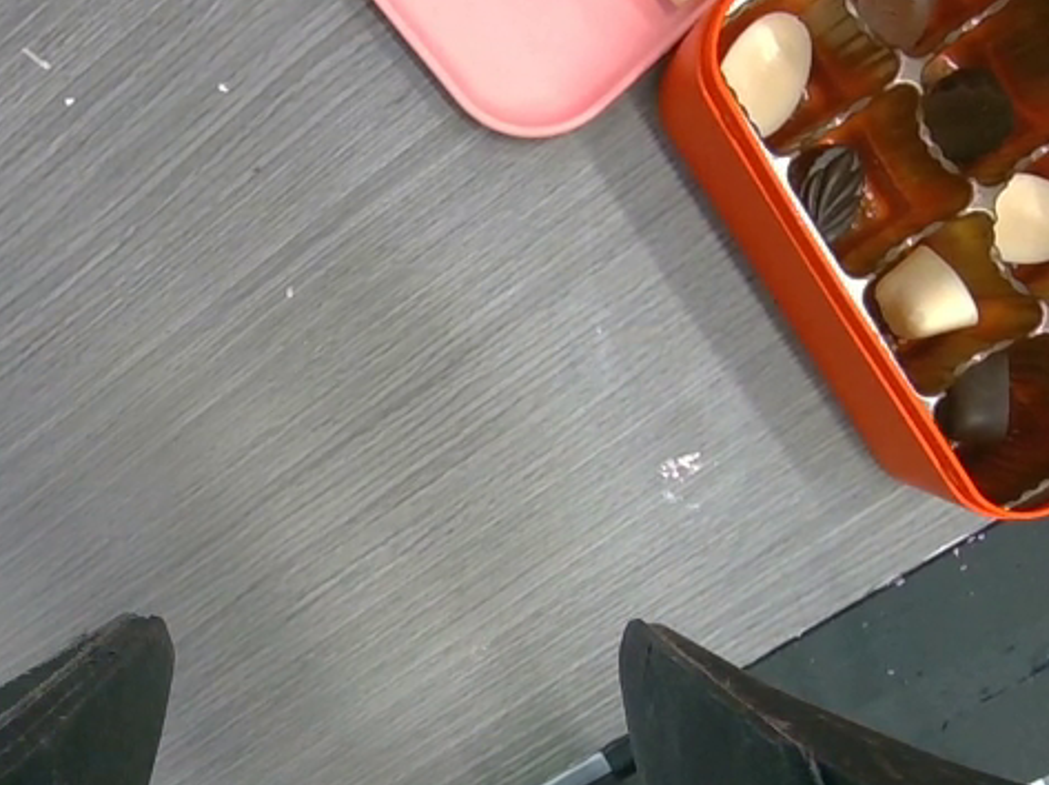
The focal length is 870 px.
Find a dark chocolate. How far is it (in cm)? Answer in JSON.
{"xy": [970, 116], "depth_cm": 26.8}
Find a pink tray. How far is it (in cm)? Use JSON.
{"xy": [531, 60], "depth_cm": 29.0}
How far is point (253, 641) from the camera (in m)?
0.351
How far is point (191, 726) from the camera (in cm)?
36.2
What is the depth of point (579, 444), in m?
0.324
